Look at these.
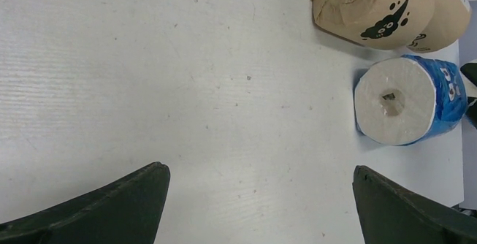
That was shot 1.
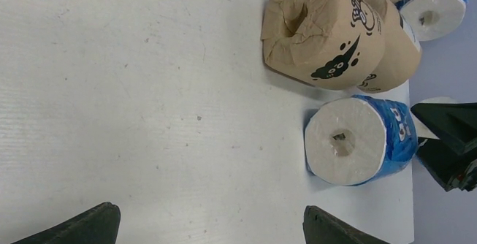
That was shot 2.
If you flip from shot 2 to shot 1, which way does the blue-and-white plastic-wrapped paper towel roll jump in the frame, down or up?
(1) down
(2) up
2
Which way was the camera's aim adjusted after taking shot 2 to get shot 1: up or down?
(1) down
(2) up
1
